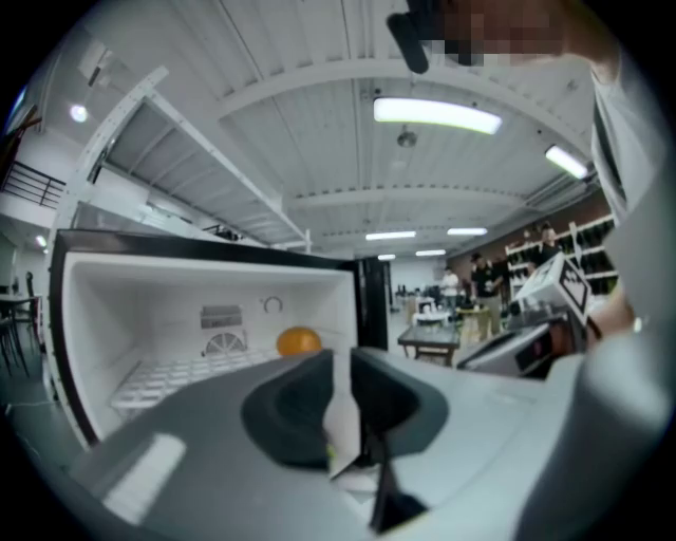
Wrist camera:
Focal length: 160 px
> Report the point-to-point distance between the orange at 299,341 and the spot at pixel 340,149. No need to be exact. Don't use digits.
Two hundred fourteen centimetres
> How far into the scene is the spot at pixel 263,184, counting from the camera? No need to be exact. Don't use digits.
One hundred eighty-one centimetres
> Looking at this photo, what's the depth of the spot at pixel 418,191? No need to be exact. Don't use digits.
Two hundred thirty-eight centimetres
